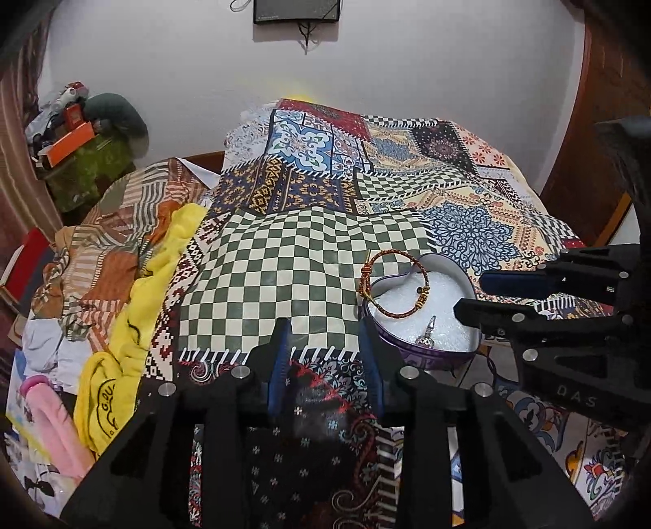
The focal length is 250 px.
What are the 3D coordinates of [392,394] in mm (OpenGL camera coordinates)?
(21, -42, -70)

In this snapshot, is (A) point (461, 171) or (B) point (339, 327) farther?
(A) point (461, 171)

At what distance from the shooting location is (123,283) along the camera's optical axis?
1.298 feet

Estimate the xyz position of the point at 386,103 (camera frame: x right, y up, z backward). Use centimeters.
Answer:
(33.1, 86.8, -114.3)

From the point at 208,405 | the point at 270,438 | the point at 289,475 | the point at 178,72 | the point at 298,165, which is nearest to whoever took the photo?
the point at 208,405

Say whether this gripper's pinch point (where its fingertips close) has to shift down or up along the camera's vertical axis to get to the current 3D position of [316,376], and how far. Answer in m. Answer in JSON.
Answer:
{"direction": "down", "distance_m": 0.049}

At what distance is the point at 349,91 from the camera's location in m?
1.085

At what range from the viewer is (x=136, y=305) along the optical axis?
244mm

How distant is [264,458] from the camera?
0.420ft

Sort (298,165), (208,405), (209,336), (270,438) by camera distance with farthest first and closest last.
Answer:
(298,165) > (209,336) > (270,438) > (208,405)

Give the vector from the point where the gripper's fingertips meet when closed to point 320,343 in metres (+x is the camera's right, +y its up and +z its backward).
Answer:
(-0.004, -0.028, -0.057)

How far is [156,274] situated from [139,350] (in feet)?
0.338

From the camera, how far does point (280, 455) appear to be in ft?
0.422

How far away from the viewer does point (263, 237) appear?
253mm

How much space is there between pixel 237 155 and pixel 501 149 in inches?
71.23

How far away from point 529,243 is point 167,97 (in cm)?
156.7

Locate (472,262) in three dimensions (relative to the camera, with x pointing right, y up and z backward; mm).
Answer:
(161, 0, -241)

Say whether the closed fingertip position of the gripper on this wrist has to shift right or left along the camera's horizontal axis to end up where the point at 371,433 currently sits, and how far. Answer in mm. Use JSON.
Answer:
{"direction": "right", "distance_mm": 30}

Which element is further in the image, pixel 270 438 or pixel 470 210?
pixel 470 210

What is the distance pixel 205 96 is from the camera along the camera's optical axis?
38.83 inches

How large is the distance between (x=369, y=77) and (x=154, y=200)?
1.149 metres

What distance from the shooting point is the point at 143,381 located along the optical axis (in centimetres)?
18.5

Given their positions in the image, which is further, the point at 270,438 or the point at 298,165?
the point at 298,165

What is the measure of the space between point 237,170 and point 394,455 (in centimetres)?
46.1

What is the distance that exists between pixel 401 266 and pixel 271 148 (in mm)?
298

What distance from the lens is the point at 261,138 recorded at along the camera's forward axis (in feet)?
1.409

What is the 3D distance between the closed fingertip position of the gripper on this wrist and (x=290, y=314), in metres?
0.077
